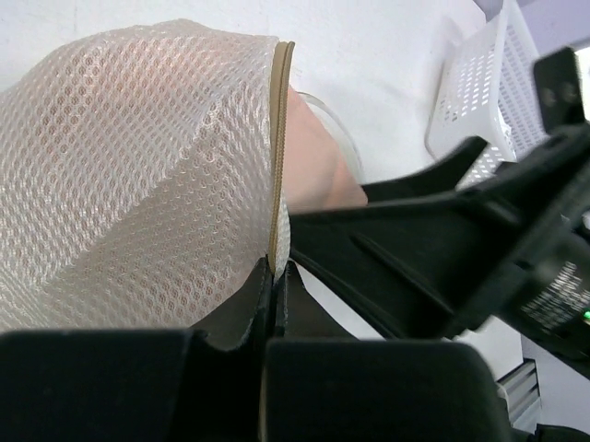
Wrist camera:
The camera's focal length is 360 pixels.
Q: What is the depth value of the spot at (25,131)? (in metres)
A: Roughly 0.156 metres
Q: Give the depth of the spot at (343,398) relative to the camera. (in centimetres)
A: Roughly 3.0 centimetres
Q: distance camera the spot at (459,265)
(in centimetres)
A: Roughly 13.9 centimetres
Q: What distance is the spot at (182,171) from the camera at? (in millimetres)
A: Roughly 156 millimetres
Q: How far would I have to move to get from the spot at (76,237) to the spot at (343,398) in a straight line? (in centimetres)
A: Roughly 16.3 centimetres
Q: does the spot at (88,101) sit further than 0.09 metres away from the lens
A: Yep
